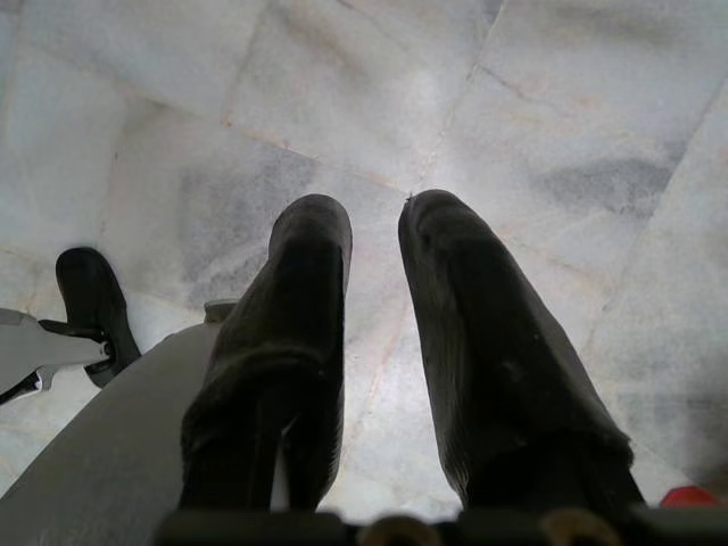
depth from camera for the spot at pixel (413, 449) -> Looks like 0.661 metres.
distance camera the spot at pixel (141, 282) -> Around 0.619 metres.
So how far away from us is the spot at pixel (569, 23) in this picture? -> 0.612 metres.
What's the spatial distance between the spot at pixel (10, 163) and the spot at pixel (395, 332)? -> 0.559 metres
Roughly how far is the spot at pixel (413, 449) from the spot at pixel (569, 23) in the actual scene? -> ~0.632 metres
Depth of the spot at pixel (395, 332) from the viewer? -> The spot at pixel (395, 332) sits about 0.641 metres away.
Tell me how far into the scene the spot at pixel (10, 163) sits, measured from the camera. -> 0.595 metres, roughly.
